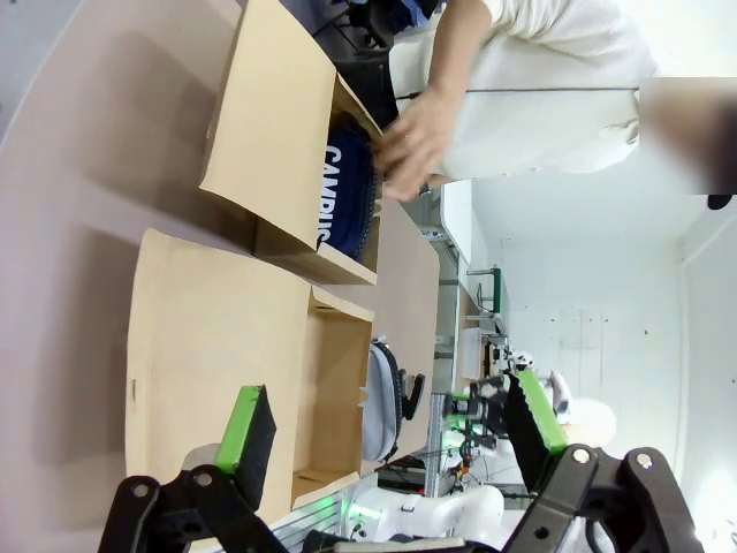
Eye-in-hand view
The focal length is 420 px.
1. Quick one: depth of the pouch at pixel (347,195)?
570 millimeters.
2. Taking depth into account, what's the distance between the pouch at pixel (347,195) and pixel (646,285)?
3413 millimeters.
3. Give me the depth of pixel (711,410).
2195 millimeters.
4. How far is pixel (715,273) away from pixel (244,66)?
3428 millimeters.
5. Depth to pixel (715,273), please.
2375 millimeters.
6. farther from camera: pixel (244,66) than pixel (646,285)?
No.
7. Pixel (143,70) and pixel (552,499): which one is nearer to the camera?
Pixel (552,499).
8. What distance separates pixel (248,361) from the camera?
349 millimeters.
